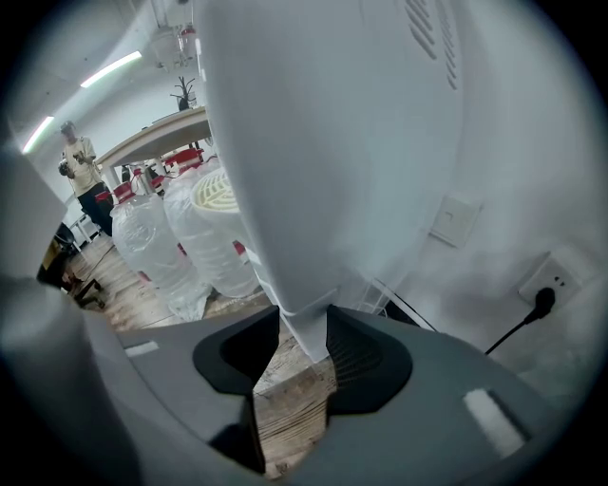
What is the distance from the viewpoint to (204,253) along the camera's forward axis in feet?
1.197

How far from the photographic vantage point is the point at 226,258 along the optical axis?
0.397 meters

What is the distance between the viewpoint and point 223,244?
1.215 ft

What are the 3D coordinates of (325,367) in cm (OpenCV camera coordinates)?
(5.7, 33.6, 29.8)

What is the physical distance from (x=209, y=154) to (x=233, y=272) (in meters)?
0.352

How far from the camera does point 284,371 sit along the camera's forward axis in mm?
301

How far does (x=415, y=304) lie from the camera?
28.2cm

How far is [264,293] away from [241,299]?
0.297 feet

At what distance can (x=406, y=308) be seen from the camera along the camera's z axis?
298 mm

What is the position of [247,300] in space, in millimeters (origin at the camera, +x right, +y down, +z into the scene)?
(-204, 224, 480)

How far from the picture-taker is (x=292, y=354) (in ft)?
1.095

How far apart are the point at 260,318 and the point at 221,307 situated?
533 millimetres

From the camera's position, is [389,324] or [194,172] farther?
[194,172]

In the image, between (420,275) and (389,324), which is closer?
(389,324)

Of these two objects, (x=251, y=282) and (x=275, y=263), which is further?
(x=251, y=282)

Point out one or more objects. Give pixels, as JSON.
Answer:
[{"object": "black plug", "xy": [542, 300]}]

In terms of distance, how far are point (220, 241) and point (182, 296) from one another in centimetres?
33.6

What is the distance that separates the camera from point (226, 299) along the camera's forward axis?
0.489m
